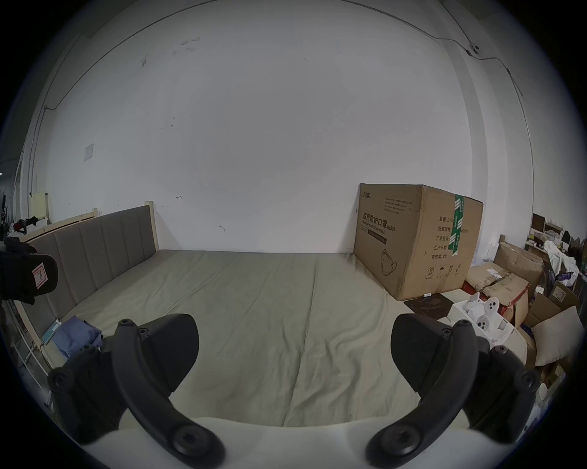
the spot at pixel (188, 198) distance from lens - 104.1 centimeters
the spot at pixel (393, 319) camera range - 52.0 centimeters
Euclidean the spot at pixel (297, 281)–the spot at pixel (367, 306) - 34.0 centimeters
nearest to cam (the spot at pixel (354, 375)|the spot at pixel (269, 310)) - the spot at pixel (354, 375)
distant one of the spot at pixel (367, 306), the spot at pixel (297, 281) - the spot at pixel (297, 281)
